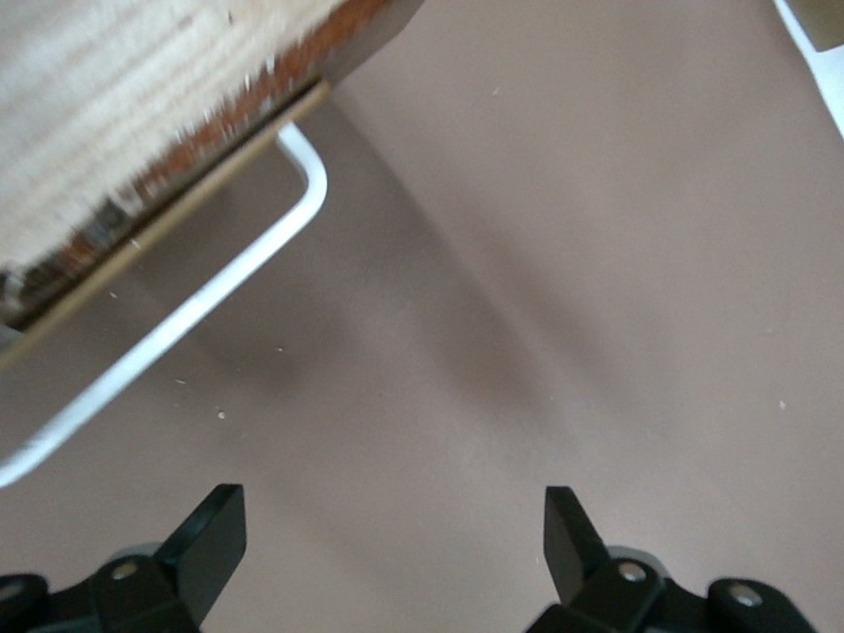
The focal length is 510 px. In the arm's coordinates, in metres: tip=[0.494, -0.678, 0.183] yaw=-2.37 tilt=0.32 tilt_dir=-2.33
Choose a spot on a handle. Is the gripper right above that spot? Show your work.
Handle: pixel (199, 310)
Spot straight below the gripper: (321, 397)
Gap right in the picture ≈ -0.072 m
Gap up in the picture ≈ 0.061 m
Picture right, in the arm's axes = (cos(yaw), sin(yaw)) = (cos(-2.37), sin(-2.37)) = (-0.717, -0.697)
Picture up, in the arm's axes = (-sin(yaw), cos(yaw)) = (0.697, -0.717)
Move = gap right × picture right + gap up × picture up = -0.072 × (-0.717, -0.697) + 0.061 × (0.697, -0.717) = (0.094, 0.006) m
Target = tip + move = (0.494, -0.678) + (0.094, 0.006) = (0.588, -0.672) m
Length of the move = √(0.094² + 0.006²) = 0.094 m
Lined up (within 0.02 m)? 0.094 ≥ 0.02, so no
